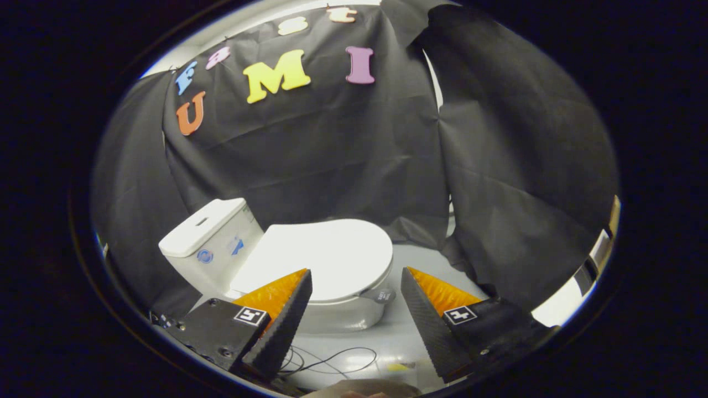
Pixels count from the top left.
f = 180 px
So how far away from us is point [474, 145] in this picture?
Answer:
Approximately 539 millimetres
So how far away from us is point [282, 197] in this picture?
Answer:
Approximately 1072 millimetres
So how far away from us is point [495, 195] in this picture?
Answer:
Approximately 483 millimetres
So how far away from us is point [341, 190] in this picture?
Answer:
Approximately 1077 millimetres
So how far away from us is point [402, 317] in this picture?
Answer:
Approximately 513 millimetres
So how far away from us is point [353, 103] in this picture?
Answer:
Approximately 820 millimetres
